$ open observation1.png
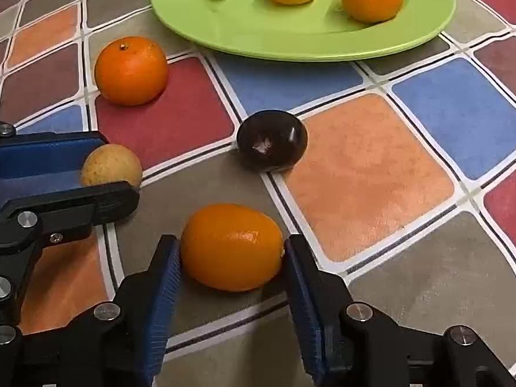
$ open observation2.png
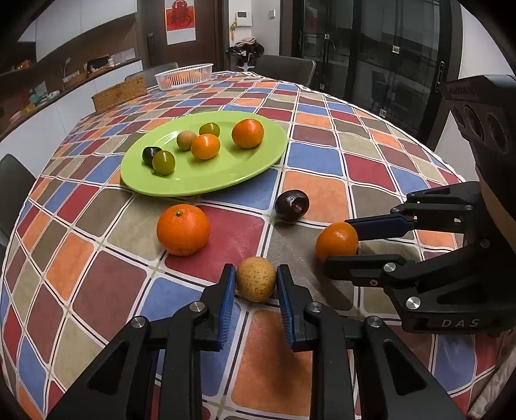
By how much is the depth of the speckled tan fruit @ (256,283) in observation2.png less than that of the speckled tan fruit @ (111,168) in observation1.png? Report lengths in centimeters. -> 3.1 cm
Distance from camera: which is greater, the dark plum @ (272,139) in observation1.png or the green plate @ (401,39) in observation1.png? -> The green plate
